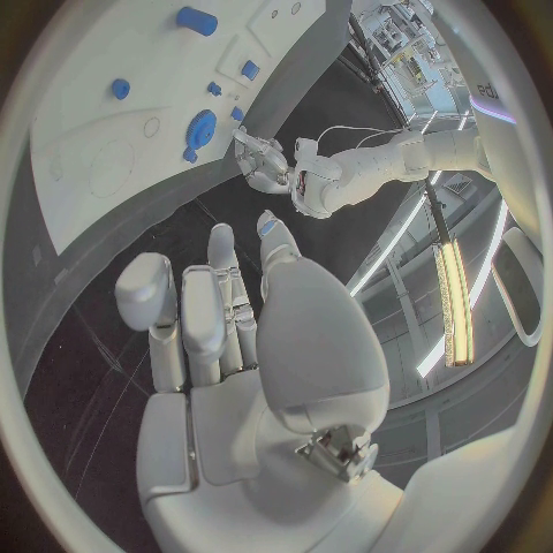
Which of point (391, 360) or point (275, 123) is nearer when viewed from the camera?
point (275, 123)

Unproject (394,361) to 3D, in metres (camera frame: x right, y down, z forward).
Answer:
(2.108, 1.159, 2.010)

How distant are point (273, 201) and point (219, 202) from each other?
1.273 feet

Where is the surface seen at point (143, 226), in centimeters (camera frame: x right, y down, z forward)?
(-25.9, -8.1, 24.7)

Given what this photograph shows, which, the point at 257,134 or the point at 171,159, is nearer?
the point at 171,159

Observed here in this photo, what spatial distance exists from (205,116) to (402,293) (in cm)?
281.3

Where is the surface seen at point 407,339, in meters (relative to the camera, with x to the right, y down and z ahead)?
(2.312, 0.855, 1.959)

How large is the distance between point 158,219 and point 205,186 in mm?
184

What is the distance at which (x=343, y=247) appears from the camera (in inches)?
49.01

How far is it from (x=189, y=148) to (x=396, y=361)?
10.443 ft

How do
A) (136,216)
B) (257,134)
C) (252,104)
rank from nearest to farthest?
1. (136,216)
2. (252,104)
3. (257,134)

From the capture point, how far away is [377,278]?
278.8cm

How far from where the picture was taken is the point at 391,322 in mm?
2232

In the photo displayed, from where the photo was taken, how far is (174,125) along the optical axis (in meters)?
0.153

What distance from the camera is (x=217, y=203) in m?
1.030

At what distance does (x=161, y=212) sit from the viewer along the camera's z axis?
0.943 ft

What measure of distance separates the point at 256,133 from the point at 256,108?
0.137 m

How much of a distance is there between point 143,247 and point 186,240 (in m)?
0.271

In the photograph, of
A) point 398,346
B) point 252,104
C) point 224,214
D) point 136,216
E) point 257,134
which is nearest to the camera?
point 136,216

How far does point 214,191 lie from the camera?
992mm

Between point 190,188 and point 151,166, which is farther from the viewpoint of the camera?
point 190,188

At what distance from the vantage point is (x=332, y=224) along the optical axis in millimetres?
1162

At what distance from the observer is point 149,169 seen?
0.552 feet
